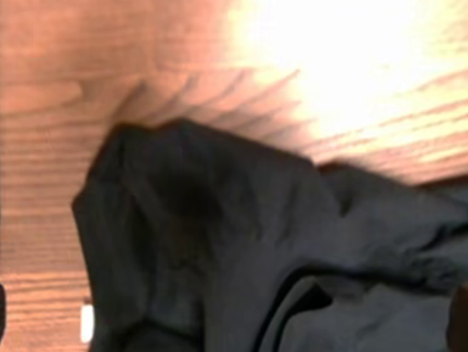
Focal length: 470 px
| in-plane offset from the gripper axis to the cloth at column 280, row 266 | 1.3 inches right and 5.4 inches down. |
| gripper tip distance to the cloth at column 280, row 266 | 8.5 inches. |
